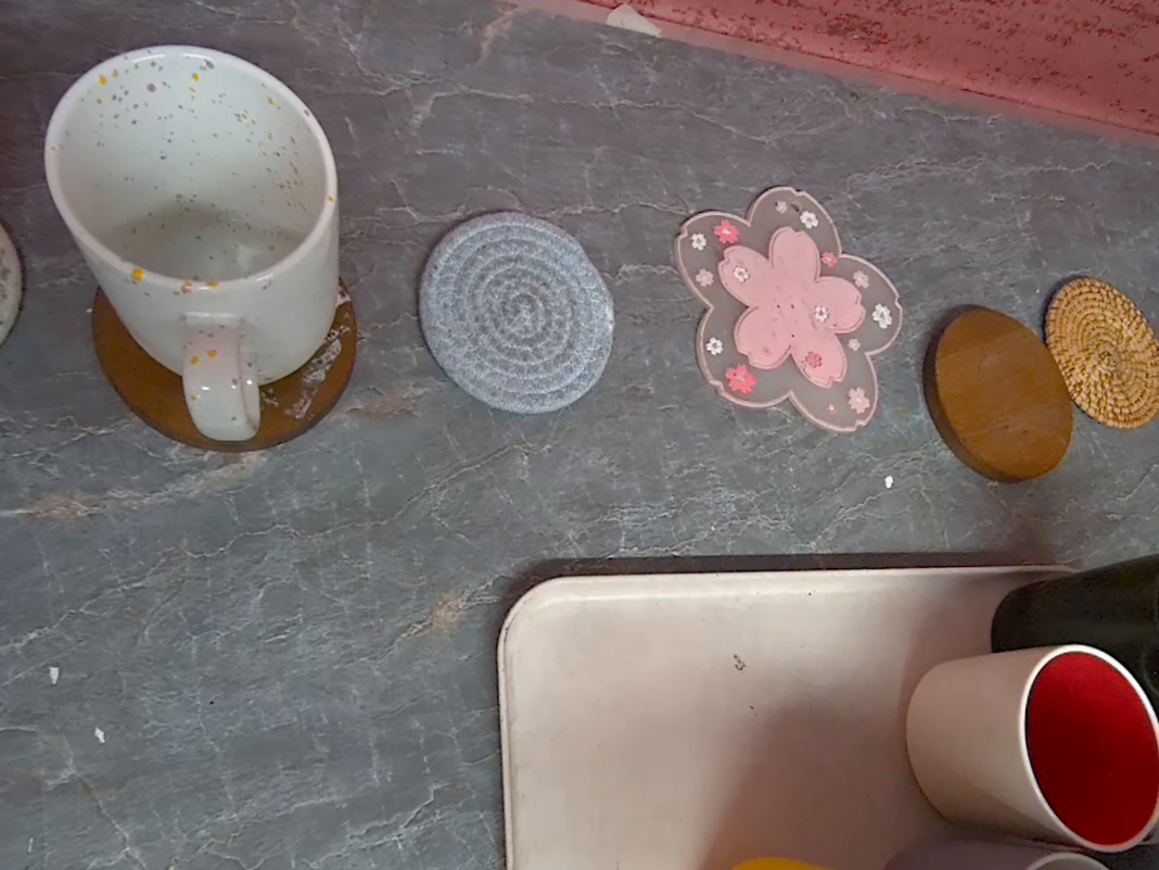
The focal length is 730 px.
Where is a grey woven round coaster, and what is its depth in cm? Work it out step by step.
Pixel: (516, 304)
Edges: (456, 228), (575, 399)
Size in the image = √((575 − 456)² + (399 − 228)²) = 208 px
True size ≈ 10.6 cm
Depth = focal length × true size / size in the image = 730 × 10.6 / 208 = 37.2 cm
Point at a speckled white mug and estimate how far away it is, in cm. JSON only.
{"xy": [182, 150], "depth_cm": 29.5}
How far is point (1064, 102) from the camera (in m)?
0.603
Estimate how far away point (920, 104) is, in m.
0.536
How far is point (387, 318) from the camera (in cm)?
37.2
